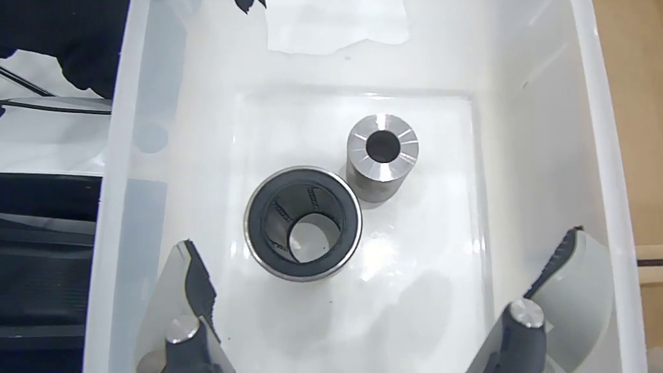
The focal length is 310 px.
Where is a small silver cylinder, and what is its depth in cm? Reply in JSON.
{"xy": [383, 153], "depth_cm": 17.1}
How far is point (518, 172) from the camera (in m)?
0.19
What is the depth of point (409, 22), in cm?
16.4
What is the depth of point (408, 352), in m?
0.20
